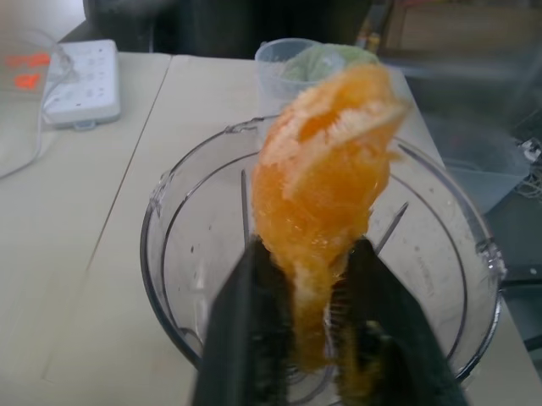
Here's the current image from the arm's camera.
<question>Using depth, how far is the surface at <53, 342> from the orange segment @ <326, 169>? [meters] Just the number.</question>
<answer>0.28</answer>
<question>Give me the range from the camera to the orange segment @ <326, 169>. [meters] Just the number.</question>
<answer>0.06</answer>
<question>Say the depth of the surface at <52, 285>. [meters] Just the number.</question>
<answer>0.27</answer>
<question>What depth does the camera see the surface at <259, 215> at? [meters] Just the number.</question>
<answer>0.07</answer>
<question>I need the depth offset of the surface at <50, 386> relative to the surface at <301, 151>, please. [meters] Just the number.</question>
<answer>0.17</answer>
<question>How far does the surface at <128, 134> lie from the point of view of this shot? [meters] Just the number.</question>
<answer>0.40</answer>
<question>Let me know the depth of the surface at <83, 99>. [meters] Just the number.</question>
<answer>0.41</answer>
